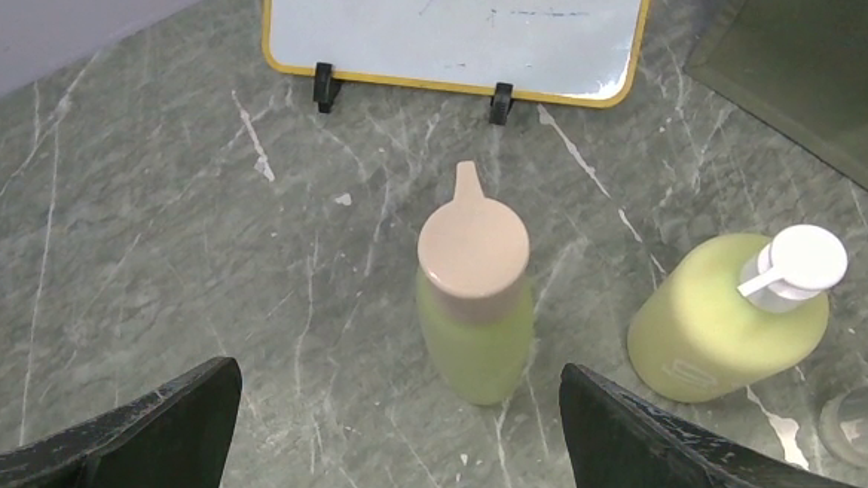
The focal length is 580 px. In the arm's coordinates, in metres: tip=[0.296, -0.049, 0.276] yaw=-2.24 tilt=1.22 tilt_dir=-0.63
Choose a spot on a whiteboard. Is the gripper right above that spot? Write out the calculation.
Whiteboard: at (458, 15)
Going straight down, the gripper lands at: (449, 460)
Offset right in the picture: about 0.017 m
Offset up in the picture: about 0.330 m
Picture right, in the arm's axes = (cos(yaw), sin(yaw)) = (cos(-2.24), sin(-2.24)) = (-0.620, -0.784)
Picture up, in the arm's axes = (-sin(yaw), cos(yaw)) = (0.784, -0.620)
Move = offset right * picture right + offset up * picture up = 0.017 * (-0.620, -0.784) + 0.330 * (0.784, -0.620) = (0.248, -0.218) m
New position = tip + move = (0.296, -0.049) + (0.248, -0.218) = (0.544, -0.267) m
Length of the move = sqrt(0.248^2 + (-0.218)^2) = 0.330 m
Lined up (within 0.02 m)? 0.330 >= 0.02, so no
